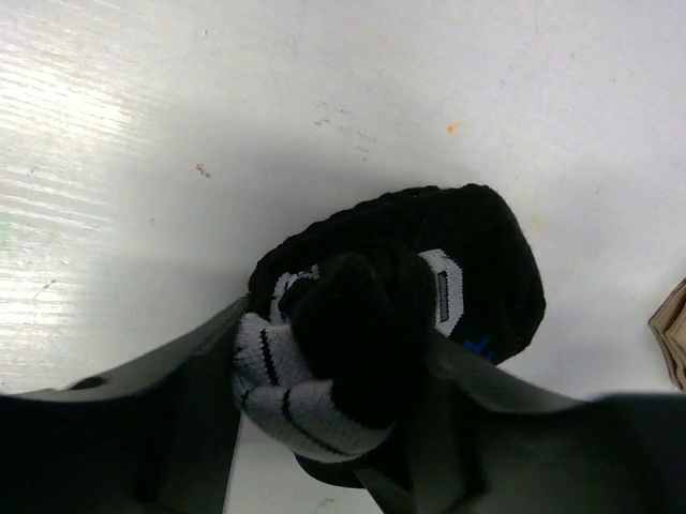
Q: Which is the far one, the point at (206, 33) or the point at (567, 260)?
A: the point at (567, 260)
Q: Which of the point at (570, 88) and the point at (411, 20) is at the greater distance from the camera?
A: the point at (570, 88)
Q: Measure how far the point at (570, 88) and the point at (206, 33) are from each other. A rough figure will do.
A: 7 in
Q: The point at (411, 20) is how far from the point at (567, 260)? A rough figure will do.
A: 6 in
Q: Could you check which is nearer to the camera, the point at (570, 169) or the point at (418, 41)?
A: the point at (418, 41)
